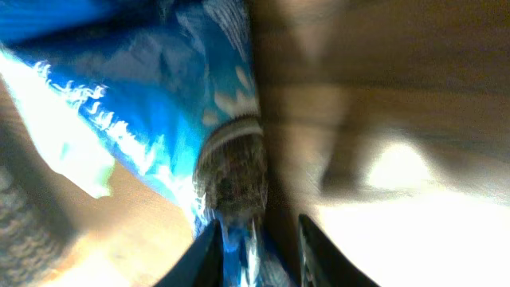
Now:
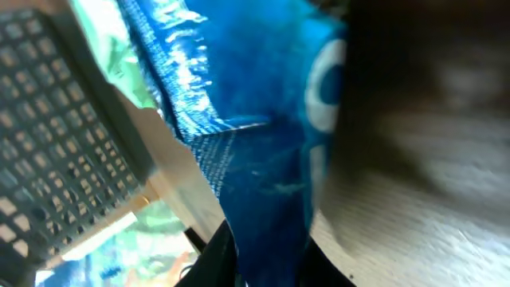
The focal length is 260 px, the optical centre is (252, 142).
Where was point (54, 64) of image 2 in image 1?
out of view
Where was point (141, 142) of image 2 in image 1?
[65, 206]
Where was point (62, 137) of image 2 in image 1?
out of view
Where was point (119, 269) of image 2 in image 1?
out of view
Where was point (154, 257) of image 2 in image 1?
out of view
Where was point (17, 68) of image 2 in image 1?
out of view
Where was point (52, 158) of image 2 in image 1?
out of view
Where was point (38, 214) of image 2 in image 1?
out of view
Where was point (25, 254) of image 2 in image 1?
out of view
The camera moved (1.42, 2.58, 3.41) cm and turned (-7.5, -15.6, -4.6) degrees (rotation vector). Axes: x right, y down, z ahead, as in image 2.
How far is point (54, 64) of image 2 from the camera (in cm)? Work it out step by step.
In image 1: out of view, so can't triangulate
Depth by eye ≈ 37.4 cm
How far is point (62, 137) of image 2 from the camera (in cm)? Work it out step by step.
In image 1: out of view, so can't triangulate
Depth by eye ≈ 39.8 cm
